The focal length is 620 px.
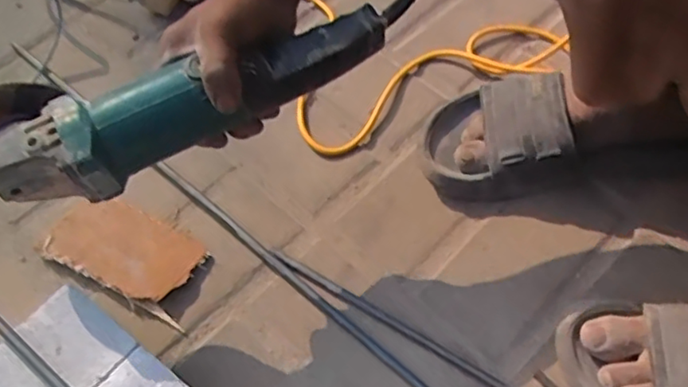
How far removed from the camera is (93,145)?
42.4 centimetres

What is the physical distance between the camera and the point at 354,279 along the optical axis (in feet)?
1.88

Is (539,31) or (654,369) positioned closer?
(654,369)

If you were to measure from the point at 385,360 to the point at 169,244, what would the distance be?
9.20 inches

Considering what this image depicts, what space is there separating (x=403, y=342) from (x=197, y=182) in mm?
258

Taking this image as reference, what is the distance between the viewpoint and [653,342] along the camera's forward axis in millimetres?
478

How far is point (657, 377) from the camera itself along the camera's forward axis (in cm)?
47.0

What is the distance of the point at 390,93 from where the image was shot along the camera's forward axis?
0.67 m

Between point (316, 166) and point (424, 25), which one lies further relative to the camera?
point (424, 25)

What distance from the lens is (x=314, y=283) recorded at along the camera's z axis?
0.57 meters

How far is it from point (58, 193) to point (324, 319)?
0.24 meters

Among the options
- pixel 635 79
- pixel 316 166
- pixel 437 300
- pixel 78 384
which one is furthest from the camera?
pixel 316 166

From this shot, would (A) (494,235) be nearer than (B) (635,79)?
No

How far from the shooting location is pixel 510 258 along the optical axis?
578mm

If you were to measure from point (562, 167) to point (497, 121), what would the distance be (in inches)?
3.20

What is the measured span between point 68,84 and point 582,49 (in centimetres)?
55.4

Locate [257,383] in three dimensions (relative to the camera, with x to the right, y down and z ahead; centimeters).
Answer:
(-7.4, 16.2, 53.3)

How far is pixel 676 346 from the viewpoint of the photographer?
469 millimetres

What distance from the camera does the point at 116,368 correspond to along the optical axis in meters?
0.47

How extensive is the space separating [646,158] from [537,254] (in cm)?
14.7

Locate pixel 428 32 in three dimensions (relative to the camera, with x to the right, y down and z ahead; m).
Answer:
(0.097, -0.187, 0.722)

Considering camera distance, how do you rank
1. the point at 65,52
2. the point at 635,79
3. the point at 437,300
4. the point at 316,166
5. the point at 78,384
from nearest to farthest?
the point at 635,79 < the point at 78,384 < the point at 437,300 < the point at 316,166 < the point at 65,52

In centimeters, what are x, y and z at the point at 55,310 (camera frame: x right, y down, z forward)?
(-22.9, 9.3, 49.5)
